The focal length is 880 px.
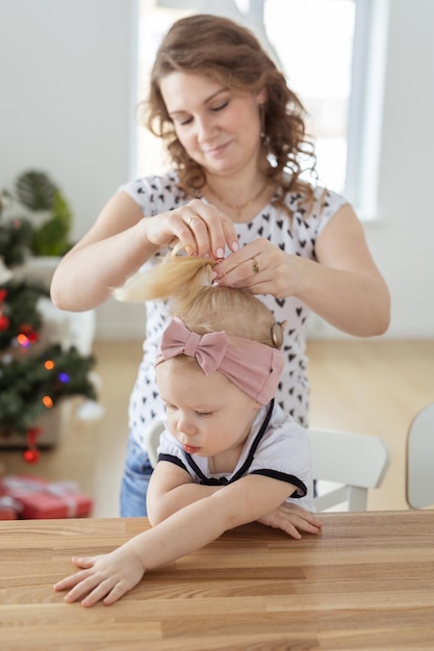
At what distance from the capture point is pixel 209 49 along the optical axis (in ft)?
5.39

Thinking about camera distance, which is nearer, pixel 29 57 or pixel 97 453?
pixel 97 453

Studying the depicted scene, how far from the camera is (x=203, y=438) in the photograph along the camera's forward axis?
3.90 feet

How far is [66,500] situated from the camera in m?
3.18

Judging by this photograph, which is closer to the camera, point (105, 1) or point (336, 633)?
point (336, 633)

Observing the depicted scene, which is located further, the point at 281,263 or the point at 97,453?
the point at 97,453

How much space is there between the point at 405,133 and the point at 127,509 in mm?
4717

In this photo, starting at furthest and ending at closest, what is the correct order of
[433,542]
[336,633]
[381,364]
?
[381,364]
[433,542]
[336,633]

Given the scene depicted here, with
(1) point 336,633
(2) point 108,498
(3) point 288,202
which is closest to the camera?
(1) point 336,633

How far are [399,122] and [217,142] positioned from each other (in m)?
4.55

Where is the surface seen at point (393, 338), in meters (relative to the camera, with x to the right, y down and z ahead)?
(1.23, 0.09, 6.12)

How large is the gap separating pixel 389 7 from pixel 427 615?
5.37 metres

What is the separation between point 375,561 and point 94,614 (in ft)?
1.27

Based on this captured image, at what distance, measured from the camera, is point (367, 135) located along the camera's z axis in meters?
6.09

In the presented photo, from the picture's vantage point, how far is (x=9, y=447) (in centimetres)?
389

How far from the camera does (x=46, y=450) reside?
3895mm

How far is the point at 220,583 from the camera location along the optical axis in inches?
43.5

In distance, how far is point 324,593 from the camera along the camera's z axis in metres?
1.09

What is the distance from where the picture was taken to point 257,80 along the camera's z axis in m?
1.71

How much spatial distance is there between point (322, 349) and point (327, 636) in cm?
482

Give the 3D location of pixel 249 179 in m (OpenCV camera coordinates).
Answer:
(0.07, -0.30, 1.81)

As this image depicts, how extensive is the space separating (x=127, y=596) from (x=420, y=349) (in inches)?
196

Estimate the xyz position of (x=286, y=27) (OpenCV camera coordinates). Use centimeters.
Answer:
(47, -202, 595)
